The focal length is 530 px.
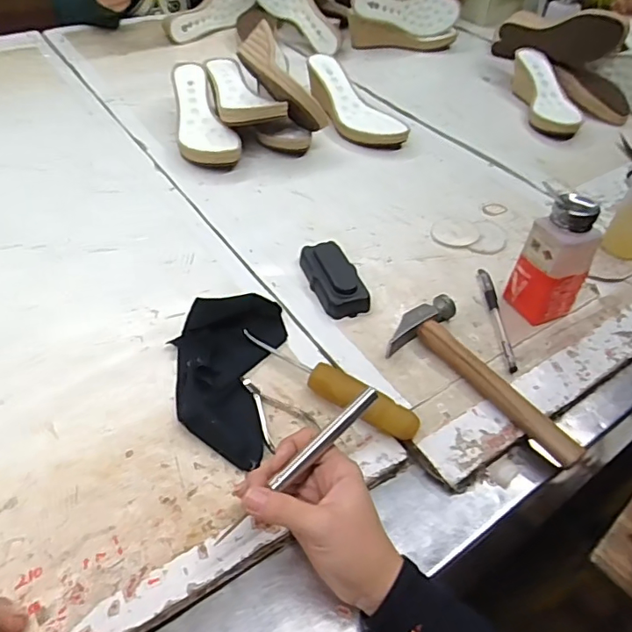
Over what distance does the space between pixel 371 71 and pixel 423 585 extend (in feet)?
3.181

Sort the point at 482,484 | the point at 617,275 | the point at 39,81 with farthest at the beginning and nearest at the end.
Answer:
the point at 39,81, the point at 617,275, the point at 482,484

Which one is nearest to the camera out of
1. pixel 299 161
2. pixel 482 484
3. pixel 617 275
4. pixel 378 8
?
pixel 482 484

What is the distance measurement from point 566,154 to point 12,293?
80.3cm

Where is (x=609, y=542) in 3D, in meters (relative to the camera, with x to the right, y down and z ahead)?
(0.351, 0.272, 0.629)

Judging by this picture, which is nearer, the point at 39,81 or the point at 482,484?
the point at 482,484

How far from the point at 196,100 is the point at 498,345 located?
0.586 metres

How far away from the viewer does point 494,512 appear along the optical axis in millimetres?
429

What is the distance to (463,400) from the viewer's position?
48.6 centimetres

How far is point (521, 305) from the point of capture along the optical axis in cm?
56.1

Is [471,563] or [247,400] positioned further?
[471,563]

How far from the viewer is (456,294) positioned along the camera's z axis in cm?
59.0

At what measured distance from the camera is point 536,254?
52.3 centimetres

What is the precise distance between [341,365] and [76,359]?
0.251 meters

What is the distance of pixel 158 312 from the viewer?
1.791 ft

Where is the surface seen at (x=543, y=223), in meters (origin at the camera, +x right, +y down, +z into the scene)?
(0.220, -0.090, 0.507)

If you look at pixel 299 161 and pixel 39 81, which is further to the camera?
pixel 39 81

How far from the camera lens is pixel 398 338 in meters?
0.507

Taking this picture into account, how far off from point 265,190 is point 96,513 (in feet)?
1.551

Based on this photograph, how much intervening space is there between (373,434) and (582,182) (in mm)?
560

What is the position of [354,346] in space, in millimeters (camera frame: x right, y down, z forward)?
(38, 30, 528)

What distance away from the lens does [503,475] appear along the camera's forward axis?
17.66 inches

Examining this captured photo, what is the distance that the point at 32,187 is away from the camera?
70.2cm
